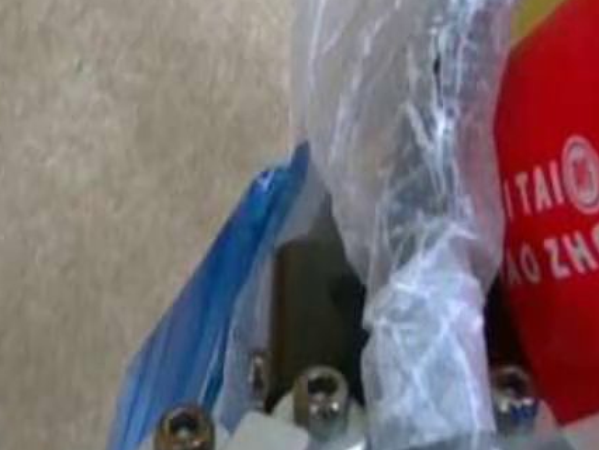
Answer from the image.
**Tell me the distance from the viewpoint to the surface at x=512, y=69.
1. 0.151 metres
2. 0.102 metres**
2

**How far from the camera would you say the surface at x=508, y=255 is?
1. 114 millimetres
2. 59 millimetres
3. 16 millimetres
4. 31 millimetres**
1

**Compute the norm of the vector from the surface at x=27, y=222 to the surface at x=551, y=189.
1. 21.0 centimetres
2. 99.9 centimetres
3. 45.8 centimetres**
3

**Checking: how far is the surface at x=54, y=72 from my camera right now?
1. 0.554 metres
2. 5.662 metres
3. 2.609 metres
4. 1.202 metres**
1

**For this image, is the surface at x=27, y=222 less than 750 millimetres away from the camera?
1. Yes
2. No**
1

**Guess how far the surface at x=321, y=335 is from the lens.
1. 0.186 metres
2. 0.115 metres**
2

